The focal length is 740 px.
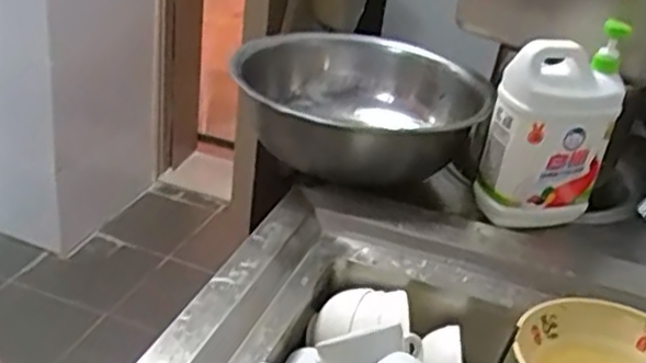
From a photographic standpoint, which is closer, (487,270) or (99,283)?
(487,270)

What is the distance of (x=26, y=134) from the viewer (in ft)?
6.444

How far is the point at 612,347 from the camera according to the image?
75.1 cm

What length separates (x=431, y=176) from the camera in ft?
3.527

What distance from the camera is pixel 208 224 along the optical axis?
93.53 inches

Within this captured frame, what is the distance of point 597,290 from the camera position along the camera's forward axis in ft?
2.654

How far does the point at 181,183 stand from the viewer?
244.8cm

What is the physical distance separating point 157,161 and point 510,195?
1.721 metres

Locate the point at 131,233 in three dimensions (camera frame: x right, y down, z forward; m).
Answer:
(-0.603, 0.162, 2.344)

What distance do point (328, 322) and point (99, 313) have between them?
1.255m

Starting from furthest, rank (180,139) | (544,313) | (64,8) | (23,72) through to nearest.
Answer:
(180,139) > (64,8) > (23,72) > (544,313)

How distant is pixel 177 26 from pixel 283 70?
55.49 inches

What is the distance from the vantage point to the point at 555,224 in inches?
37.33

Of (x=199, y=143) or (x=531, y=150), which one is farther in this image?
(x=199, y=143)

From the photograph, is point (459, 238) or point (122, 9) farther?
point (122, 9)

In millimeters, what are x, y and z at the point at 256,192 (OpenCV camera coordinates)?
(-137, 23, 1518)

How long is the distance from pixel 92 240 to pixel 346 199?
4.512ft

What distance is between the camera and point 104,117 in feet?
7.933

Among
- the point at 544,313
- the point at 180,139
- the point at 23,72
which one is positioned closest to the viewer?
the point at 544,313

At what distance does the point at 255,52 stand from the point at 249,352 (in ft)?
1.610

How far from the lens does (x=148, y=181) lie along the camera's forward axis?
8.005ft

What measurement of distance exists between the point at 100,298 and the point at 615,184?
133.0 cm

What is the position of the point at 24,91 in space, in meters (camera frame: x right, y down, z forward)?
(-0.776, -0.234, 1.956)
